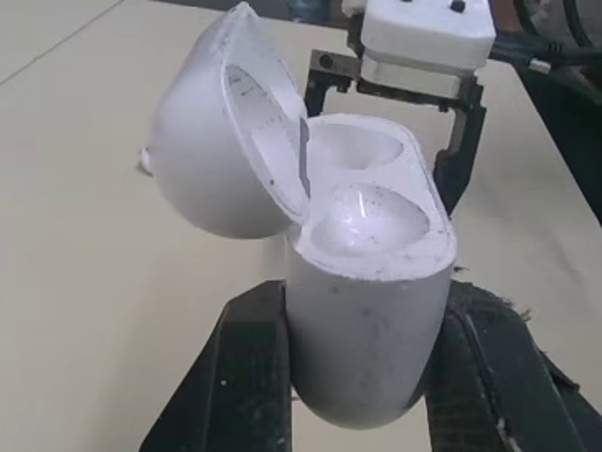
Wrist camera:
Prompt: How far away does pixel (385, 231) sit from the point where this was shot? Round it.
Response: 0.08m.

Prompt: What is the distance between pixel (456, 155) and the open case at (363, 282), measured point to point? Round it.
Response: 0.25m.

Prompt: Depth-wise, how much farther is pixel (55, 436) than the open case at (363, 282)? Round it.
Response: 0.13m.

Prompt: How much further from the camera does pixel (596, 309) appear to be than pixel (391, 134)? Round it.
Response: 0.19m.

Prompt: Order pixel (376, 370) and pixel (456, 155) by distance to the camera: which is closest?
Response: Pixel (376, 370).

Prompt: Between pixel (391, 134) and pixel (376, 370), how far is it? Round it.
Response: 0.04m.

Prompt: How far is pixel (230, 216) from me, looking through this camera? Round it.
Response: 0.08m.

